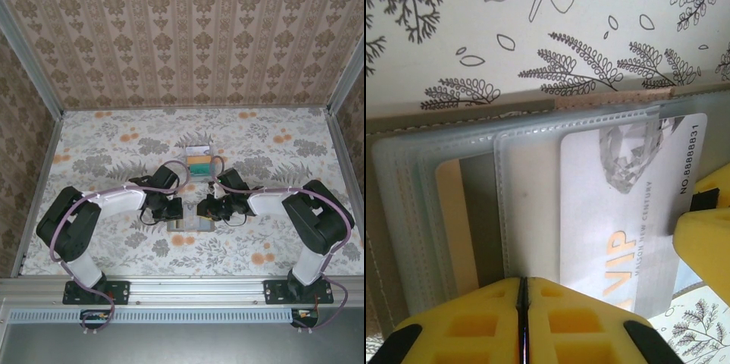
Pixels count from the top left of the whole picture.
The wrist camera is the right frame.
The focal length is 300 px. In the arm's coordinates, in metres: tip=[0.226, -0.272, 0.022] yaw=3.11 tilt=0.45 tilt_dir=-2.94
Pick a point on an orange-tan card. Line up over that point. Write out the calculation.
Orange-tan card: at (452, 220)
Where the gripper would land: (509, 272)
Error right in the picture ~ -0.020 m
Error up in the picture ~ 0.029 m
Picture right, in the arm's axes = (cos(yaw), sin(yaw)) = (cos(3.11), sin(3.11)) = (-1.000, 0.032)
Picture up, in the arm's axes = (-sin(yaw), cos(yaw)) = (-0.032, -1.000)
Move = error right * picture right + error up * picture up = -0.020 * (-1.000, 0.032) + 0.029 * (-0.032, -1.000) = (0.019, -0.030) m
New position = tip + move = (0.226, -0.272) + (0.019, -0.030) = (0.245, -0.302) m
Length of the move = sqrt(0.019**2 + (-0.030)**2) = 0.036 m
Lined up before the move (within 0.02 m)? 0.036 >= 0.02, so no
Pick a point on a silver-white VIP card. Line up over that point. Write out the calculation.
Silver-white VIP card: at (628, 220)
Where the gripper would land: (509, 272)
Error right in the picture ~ 0.037 m
Error up in the picture ~ 0.018 m
Picture right, in the arm's axes = (cos(yaw), sin(yaw)) = (cos(3.11), sin(3.11)) = (-1.000, 0.032)
Picture up, in the arm's axes = (-sin(yaw), cos(yaw)) = (-0.032, -1.000)
Move = error right * picture right + error up * picture up = 0.037 * (-1.000, 0.032) + 0.018 * (-0.032, -1.000) = (-0.038, -0.017) m
New position = tip + move = (0.226, -0.272) + (-0.038, -0.017) = (0.188, -0.289) m
Length of the move = sqrt((-0.038)**2 + (-0.017)**2) = 0.042 m
Lined up before the move (within 0.02 m)? 0.042 >= 0.02, so no
